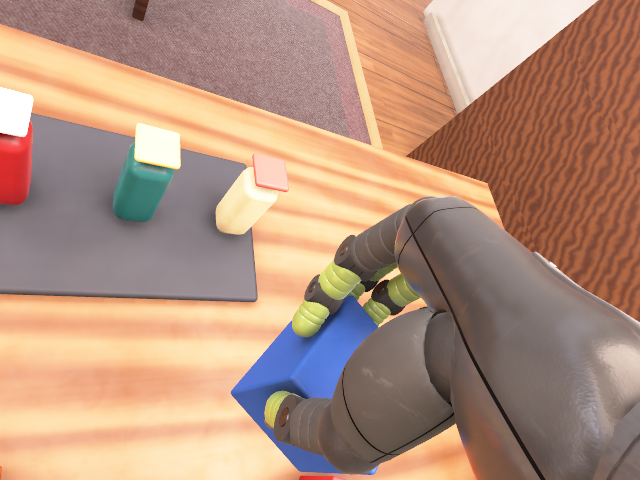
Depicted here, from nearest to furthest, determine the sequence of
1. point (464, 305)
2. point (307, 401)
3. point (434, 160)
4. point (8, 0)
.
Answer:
1. point (464, 305)
2. point (307, 401)
3. point (8, 0)
4. point (434, 160)

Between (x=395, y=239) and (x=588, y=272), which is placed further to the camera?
(x=588, y=272)

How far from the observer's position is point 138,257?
0.38 m

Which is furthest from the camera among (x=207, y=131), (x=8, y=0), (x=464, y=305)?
(x=8, y=0)

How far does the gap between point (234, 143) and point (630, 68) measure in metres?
1.49

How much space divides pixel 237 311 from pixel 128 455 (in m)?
0.15

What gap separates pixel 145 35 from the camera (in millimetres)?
1498

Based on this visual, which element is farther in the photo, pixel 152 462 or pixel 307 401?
pixel 152 462

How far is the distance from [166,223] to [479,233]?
1.174 feet

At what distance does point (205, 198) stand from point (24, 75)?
21.1cm

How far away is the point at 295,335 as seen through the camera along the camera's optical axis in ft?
0.69

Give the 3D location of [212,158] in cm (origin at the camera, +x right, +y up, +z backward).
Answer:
(-12.7, 9.7, -47.4)

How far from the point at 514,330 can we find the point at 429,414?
3.1 cm

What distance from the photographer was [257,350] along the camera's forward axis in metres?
0.41

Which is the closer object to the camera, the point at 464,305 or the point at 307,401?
the point at 464,305

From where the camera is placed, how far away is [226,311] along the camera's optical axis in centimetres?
41.3

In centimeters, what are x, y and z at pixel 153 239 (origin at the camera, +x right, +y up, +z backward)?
(-16.3, 0.0, -39.2)

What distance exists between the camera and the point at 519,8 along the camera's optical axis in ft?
8.49

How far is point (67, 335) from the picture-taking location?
32.8 cm

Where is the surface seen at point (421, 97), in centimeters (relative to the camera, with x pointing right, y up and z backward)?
(66.6, 93.5, -262.4)

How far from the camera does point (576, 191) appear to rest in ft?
4.73

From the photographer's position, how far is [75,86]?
42.6 centimetres

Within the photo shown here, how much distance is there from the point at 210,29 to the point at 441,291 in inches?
75.62
